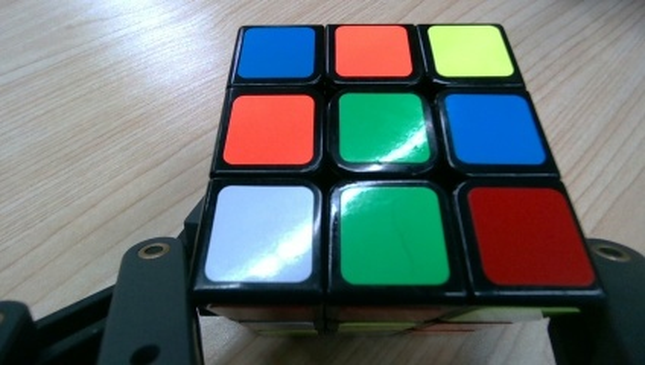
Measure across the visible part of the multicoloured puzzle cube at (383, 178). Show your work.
Physical size ≈ 5.9 cm
Edge pixels: (212, 178), (559, 178)
Apparent size = 559 - 212 = 347 px
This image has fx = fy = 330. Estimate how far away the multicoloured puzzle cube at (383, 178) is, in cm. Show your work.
Depth = focal length · physical size / apparent size = 330 · 5.9 / 347 = 5.6 cm
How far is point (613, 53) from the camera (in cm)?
14.5
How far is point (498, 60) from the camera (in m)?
0.068
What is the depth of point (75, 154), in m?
0.122
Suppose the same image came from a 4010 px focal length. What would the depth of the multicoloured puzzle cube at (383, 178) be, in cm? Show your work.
Depth = focal length · physical size / apparent size = 4010 · 5.9 / 347 = 68.2 cm
